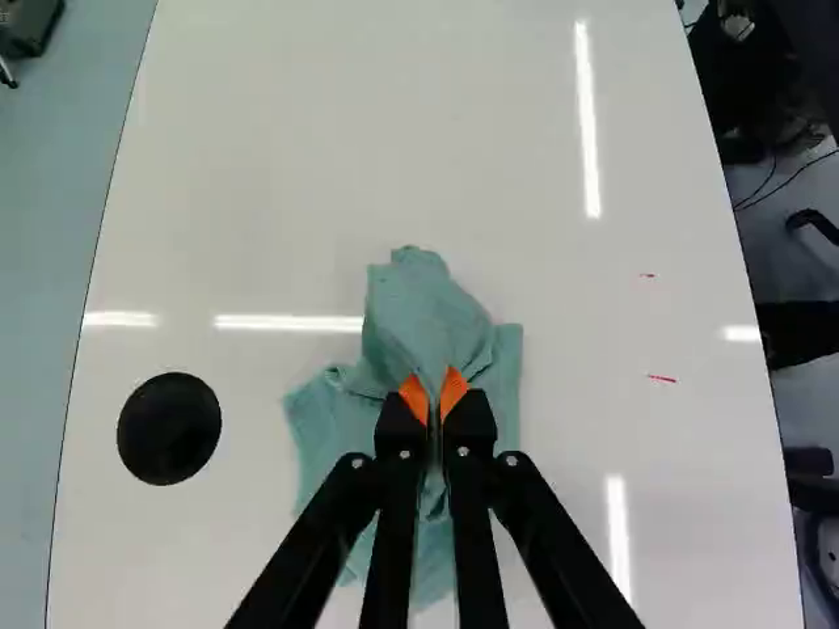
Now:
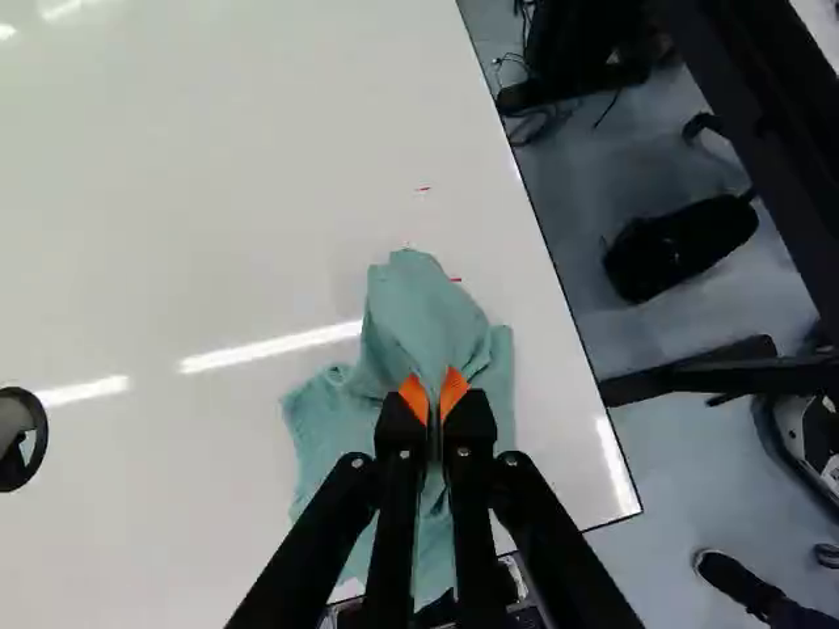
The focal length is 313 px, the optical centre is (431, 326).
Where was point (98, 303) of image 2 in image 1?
[301, 312]
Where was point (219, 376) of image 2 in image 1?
hidden
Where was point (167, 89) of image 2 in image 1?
[398, 105]
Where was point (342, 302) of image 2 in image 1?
[554, 376]
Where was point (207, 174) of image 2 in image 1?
[431, 207]
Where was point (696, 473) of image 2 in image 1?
hidden
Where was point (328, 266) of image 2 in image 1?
[543, 334]
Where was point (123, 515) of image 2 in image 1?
hidden
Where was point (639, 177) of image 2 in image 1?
hidden
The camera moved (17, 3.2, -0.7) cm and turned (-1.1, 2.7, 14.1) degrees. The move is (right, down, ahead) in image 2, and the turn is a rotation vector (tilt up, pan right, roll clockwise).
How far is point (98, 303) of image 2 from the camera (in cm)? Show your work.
In image 1: (301, 312)
Lens distortion: too large to triangulate
Depth by eye ≈ 26.8 cm
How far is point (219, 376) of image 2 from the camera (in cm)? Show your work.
In image 1: hidden, so can't triangulate
Depth by eye ≈ 25.4 cm
